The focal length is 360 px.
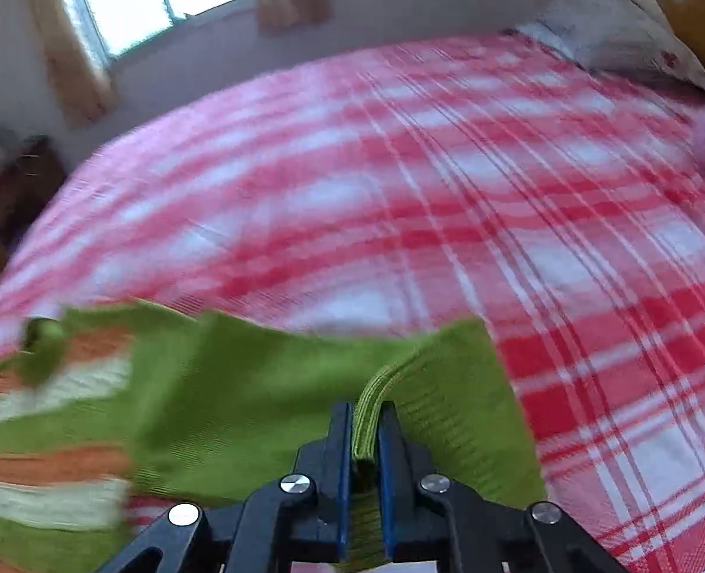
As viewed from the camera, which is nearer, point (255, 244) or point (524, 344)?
point (524, 344)

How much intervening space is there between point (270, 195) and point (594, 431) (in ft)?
1.314

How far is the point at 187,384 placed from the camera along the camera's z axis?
0.236 m

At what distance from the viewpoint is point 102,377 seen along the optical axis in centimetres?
27.6

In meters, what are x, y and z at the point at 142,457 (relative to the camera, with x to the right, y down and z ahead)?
(-0.154, 0.120, 0.208)

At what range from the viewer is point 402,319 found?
0.255m

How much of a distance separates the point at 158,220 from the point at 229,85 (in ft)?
5.370

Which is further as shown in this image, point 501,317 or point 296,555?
point 501,317

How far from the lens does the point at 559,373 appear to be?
199 millimetres

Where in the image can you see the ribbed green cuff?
(369, 420)

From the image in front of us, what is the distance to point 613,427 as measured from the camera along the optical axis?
0.540ft

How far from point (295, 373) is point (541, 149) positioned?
0.381m

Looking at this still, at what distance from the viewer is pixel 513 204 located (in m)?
0.317

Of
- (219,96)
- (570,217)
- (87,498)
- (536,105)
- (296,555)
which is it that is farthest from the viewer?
(219,96)

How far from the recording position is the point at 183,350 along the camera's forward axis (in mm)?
255

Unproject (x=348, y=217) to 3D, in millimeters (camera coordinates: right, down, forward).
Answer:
(-4, -67, 350)

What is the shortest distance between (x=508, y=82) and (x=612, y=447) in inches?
26.21

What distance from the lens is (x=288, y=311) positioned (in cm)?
28.4
